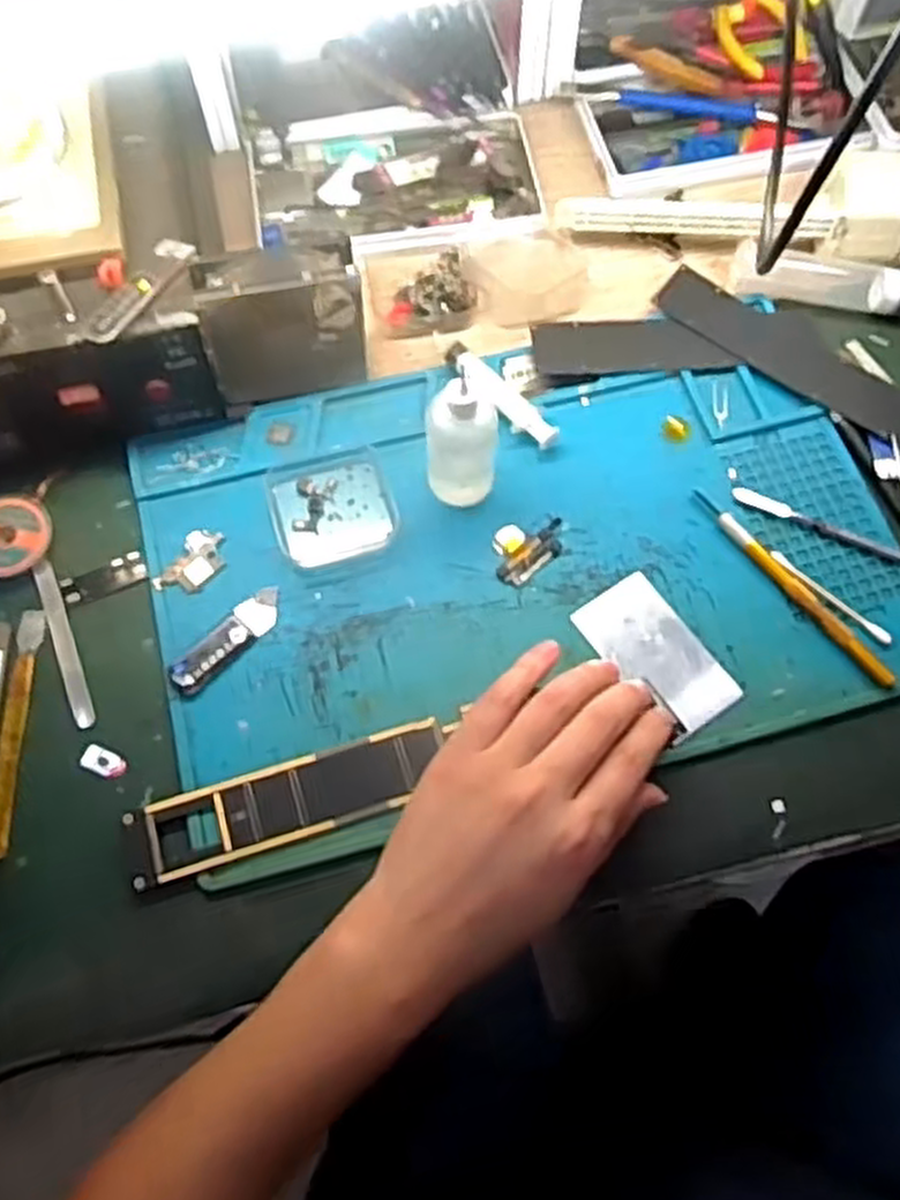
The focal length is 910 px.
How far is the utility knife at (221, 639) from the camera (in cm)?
45.2
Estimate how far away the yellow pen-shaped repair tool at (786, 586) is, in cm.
46.5
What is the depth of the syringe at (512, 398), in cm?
50.4
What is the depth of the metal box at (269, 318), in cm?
47.5
